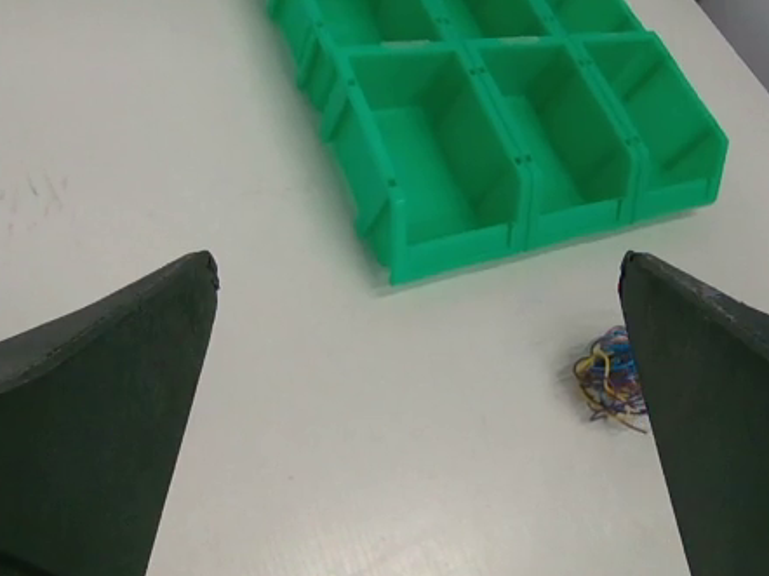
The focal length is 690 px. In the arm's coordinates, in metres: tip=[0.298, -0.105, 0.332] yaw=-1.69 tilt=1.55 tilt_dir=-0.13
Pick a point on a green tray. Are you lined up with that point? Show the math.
Green tray: pixel (507, 115)
Spot straight below the gripper: (228, 544)
Offset right in the image ≈ 0.158 m
Offset up in the image ≈ 0.308 m
Image right, in the arm's axes = (cos(yaw), sin(yaw)) = (cos(-1.69), sin(-1.69)) = (-0.119, -0.993)
Image up, in the arm's axes = (-sin(yaw), cos(yaw)) = (0.993, -0.119)
Move = offset right · image right + offset up · image up = 0.158 · (-0.119, -0.993) + 0.308 · (0.993, -0.119) = (0.287, -0.194) m
Goal = tip + move = (0.298, -0.105) + (0.287, -0.194) = (0.585, -0.299) m
Distance to move = √(0.287² + (-0.194)²) = 0.346 m
Lined up (within 0.02 m)? 0.346 ≥ 0.02, so no
